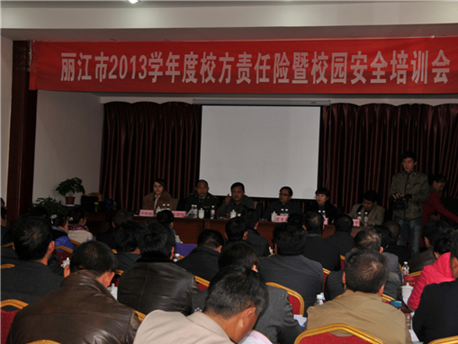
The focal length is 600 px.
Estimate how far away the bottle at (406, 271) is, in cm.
539.8
